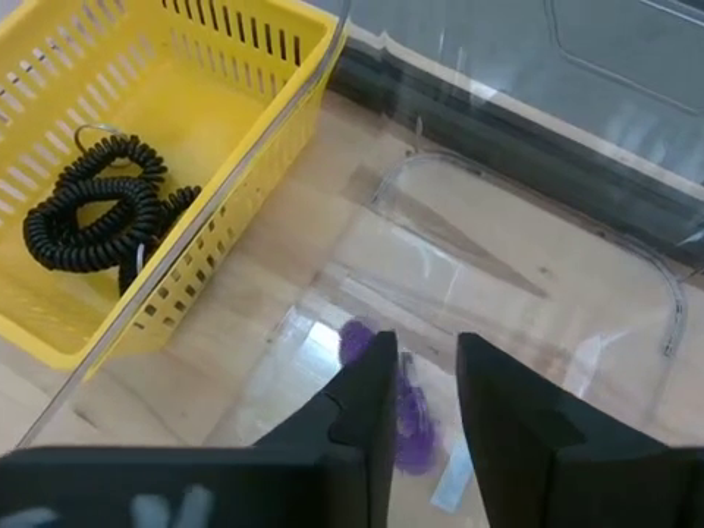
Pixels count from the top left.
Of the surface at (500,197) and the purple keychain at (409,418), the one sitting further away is the surface at (500,197).
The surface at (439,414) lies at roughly 18.0 cm from the camera.
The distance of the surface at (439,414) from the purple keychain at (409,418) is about 1.2 cm.
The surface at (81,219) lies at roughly 21.3 cm from the camera.
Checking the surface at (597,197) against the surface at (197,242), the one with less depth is the surface at (197,242).
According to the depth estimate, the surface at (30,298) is 19.7 cm from the camera.
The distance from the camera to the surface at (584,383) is 18.3 cm.
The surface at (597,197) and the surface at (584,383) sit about 8.2 cm from each other.
